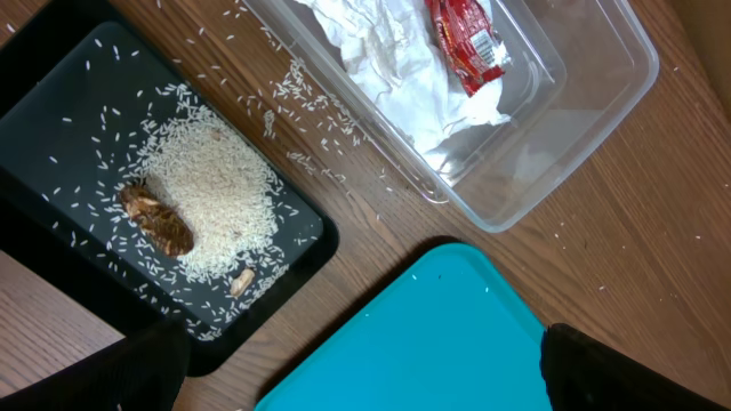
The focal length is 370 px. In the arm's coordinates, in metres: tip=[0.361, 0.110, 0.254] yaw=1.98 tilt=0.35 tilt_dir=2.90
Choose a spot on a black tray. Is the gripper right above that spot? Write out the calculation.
Black tray: pixel (87, 270)
Going straight down, the gripper lands at: (307, 196)
Offset right in the image ≈ -0.186 m
Offset up in the image ≈ -0.059 m
Image right, in the arm's axes = (cos(yaw), sin(yaw)) = (cos(1.98), sin(1.98)) = (-0.398, 0.917)
Image up, in the arm's axes = (-sin(yaw), cos(yaw)) = (-0.917, -0.398)
Move = offset right × image right + offset up × image up = -0.186 × (-0.398, 0.917) + (-0.059) × (-0.917, -0.398) = (0.128, -0.147) m
Goal = tip + move = (0.361, 0.110) + (0.128, -0.147) = (0.489, -0.037) m
Length of the move = √(0.128² + (-0.147)²) = 0.195 m
Lined up (within 0.02 m)? 0.195 ≥ 0.02, so no
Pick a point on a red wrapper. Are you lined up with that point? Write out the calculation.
Red wrapper: pixel (471, 43)
Going straight down, the gripper lands at: (307, 196)
Offset right in the image ≈ 0.138 m
Offset up in the image ≈ 0.131 m
Image right, in the arm's axes = (cos(yaw), sin(yaw)) = (cos(1.98), sin(1.98)) = (-0.398, 0.917)
Image up, in the arm's axes = (-sin(yaw), cos(yaw)) = (-0.917, -0.398)
Move = offset right × image right + offset up × image up = 0.138 × (-0.398, 0.917) + 0.131 × (-0.917, -0.398) = (-0.175, 0.074) m
Goal = tip + move = (0.361, 0.110) + (-0.175, 0.074) = (0.186, 0.184) m
Length of the move = √((-0.175)² + 0.074²) = 0.190 m
Lined up (within 0.02 m)? 0.190 ≥ 0.02, so no
